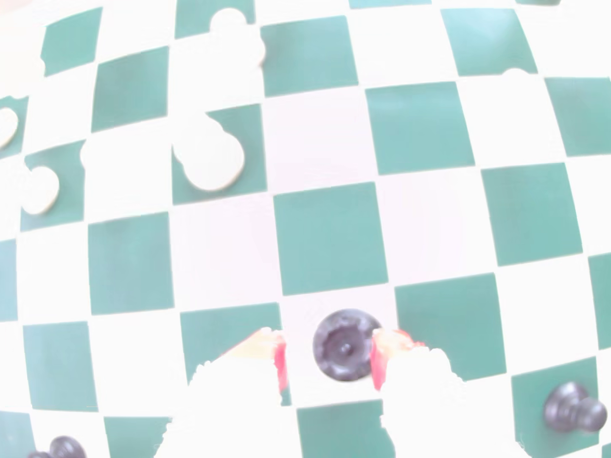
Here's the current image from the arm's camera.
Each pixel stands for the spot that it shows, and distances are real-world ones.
What's the spatial distance between pixel 421,165 and pixel 602,422?
11.0 cm
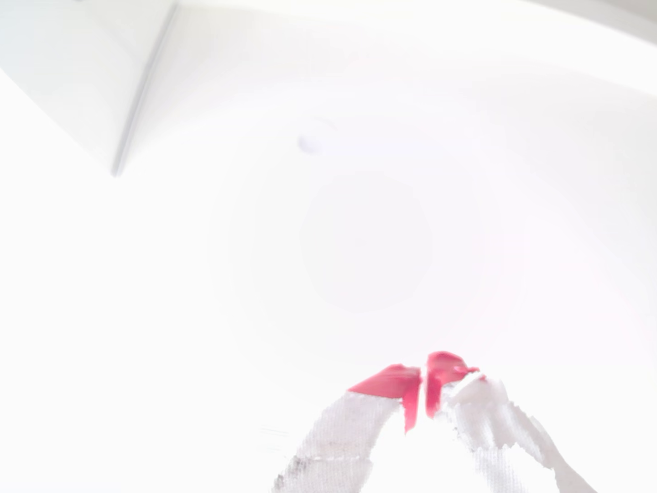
What's the spatial distance between pixel 207,83 and pixel 543,145?
20.3 cm
